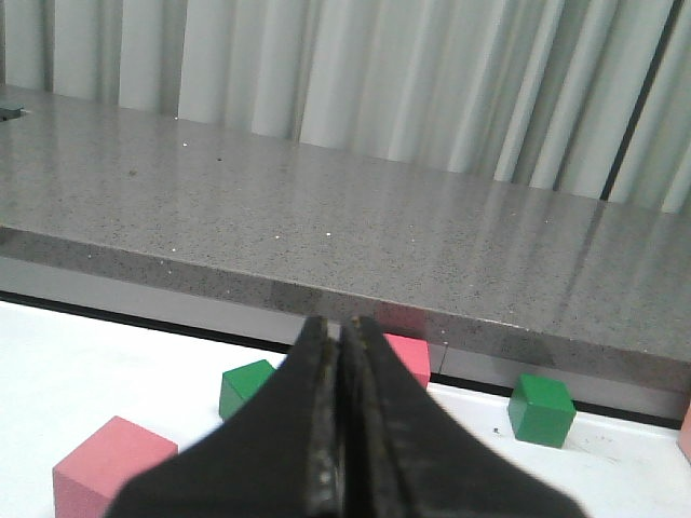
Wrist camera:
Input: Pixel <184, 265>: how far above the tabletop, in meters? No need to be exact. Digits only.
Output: 0.09
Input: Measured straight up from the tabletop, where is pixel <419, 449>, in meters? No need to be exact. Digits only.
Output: 0.33
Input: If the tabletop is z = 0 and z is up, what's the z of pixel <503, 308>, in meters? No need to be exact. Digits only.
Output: 0.09
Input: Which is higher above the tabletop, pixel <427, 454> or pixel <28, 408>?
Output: pixel <427, 454>
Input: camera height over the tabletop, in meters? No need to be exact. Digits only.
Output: 0.38
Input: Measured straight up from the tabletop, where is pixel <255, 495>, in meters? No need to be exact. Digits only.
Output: 0.33
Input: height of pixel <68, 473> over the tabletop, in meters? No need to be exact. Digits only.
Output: 0.06
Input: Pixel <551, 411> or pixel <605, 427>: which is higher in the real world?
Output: pixel <551, 411>
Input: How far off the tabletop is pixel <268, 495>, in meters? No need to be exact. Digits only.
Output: 0.33
